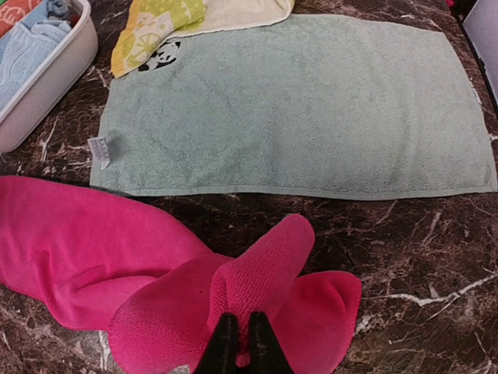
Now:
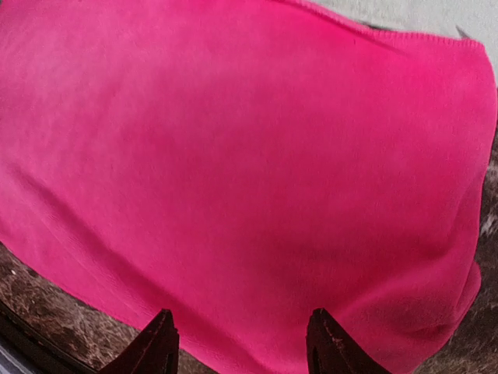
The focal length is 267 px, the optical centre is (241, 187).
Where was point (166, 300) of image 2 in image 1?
out of view
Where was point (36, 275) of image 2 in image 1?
out of view
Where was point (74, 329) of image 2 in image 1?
out of view
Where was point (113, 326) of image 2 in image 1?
out of view
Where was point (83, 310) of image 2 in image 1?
out of view
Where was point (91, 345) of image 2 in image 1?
out of view
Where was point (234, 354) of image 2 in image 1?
out of view
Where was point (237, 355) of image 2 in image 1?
out of view
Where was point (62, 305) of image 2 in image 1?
out of view
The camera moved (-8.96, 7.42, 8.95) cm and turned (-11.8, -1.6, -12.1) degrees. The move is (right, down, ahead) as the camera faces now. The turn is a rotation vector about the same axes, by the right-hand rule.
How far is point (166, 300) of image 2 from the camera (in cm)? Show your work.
Match in image 1: out of view, so can't triangulate
Depth ≈ 15.3 cm
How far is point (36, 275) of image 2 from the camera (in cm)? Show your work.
Match in image 1: out of view, so can't triangulate
Depth ≈ 16.6 cm
